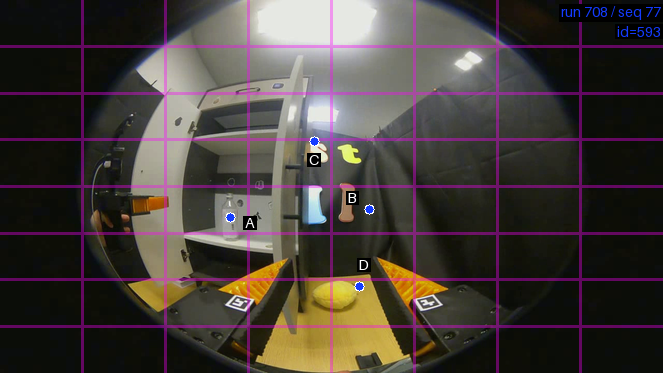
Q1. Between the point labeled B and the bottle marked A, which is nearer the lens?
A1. Going with the bottle marked A.

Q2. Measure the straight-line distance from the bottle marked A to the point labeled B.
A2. approx 101.5 centimetres

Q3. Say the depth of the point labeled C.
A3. 128.2 centimetres or so.

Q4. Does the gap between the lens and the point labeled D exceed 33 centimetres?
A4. Yes.

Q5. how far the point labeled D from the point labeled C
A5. Approximately 122.9 centimetres.

